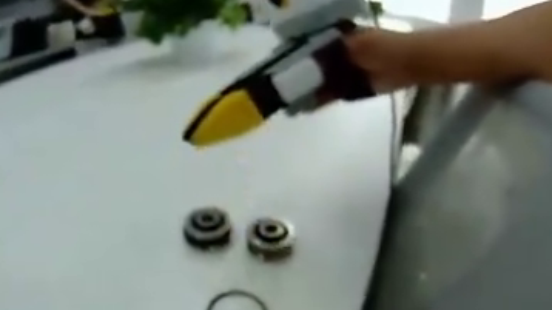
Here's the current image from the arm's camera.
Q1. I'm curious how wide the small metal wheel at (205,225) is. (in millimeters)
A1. 41 mm, roughly.

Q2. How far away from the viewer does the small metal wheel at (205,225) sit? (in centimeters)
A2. Around 28 cm.

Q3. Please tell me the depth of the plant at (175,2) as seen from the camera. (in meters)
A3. 0.76 m, roughly.

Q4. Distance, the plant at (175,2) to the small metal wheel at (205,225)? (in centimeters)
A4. Somewhere around 72 cm.

